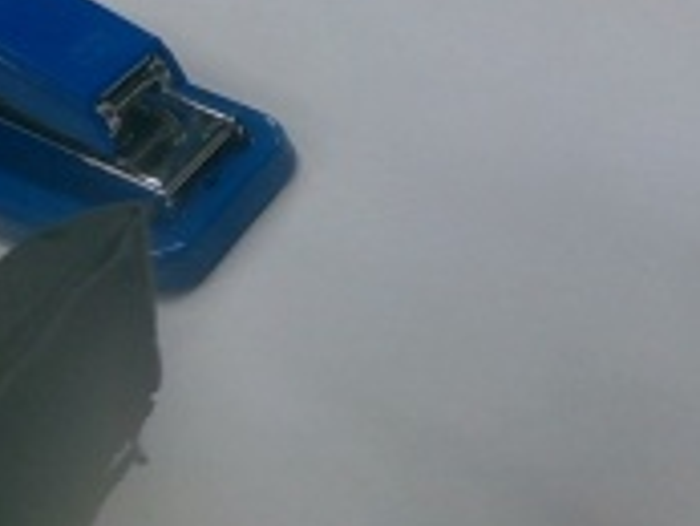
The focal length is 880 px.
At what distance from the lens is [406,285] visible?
0.179 m

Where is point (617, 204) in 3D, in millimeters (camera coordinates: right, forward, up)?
(58, 187, 13)

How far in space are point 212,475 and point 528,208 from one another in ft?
0.277

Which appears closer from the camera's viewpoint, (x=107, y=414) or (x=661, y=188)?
(x=107, y=414)

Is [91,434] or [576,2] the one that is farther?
[576,2]

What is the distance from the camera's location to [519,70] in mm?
218

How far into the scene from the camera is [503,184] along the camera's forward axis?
194 mm

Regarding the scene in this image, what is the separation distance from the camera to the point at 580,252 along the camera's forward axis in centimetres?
17.9

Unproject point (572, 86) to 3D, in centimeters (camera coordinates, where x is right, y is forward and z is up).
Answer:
(5.5, 21.2, 4.4)

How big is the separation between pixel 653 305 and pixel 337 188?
73mm

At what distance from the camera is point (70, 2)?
18.1cm

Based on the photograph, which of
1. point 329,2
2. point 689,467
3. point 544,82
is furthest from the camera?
point 329,2

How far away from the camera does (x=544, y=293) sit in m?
0.174

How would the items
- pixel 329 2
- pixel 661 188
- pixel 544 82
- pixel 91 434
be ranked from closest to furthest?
pixel 91 434
pixel 661 188
pixel 544 82
pixel 329 2

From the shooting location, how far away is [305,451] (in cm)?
15.9

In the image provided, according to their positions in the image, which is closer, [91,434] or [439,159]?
[91,434]

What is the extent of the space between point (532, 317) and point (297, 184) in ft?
0.206

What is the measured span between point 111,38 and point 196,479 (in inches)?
3.42

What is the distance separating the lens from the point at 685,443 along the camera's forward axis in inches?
5.94

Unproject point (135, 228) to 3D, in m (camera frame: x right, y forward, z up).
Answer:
(-0.022, 0.094, 0.004)

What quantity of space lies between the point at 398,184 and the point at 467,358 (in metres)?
0.048

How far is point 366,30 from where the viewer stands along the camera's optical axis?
0.769ft
